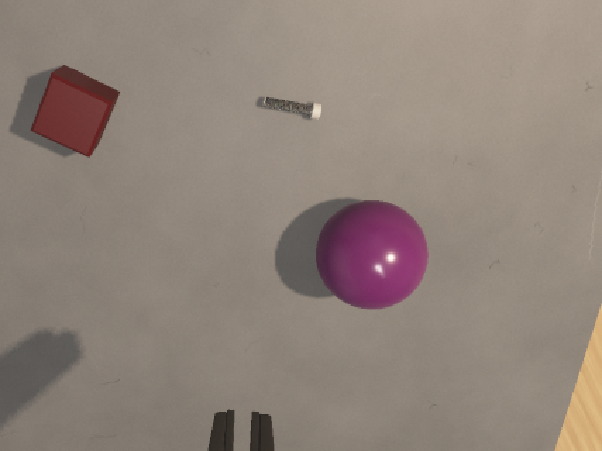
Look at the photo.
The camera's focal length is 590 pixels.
which way to nudge the arm for the block at (75,110), left or right
[A] right
[B] left
Answer: [B]
which way to nudge the arm for the bolt at (292,106), left or right
[A] left
[B] right
Answer: [B]
which way to nudge the arm for the ball at (371,254), left or right
[A] right
[B] left
Answer: [A]
which way to nudge the arm for point (191,147), left or right
[A] right
[B] left
Answer: [B]
which way to nudge the arm for point (148,59), left or right
[A] left
[B] right
Answer: [A]
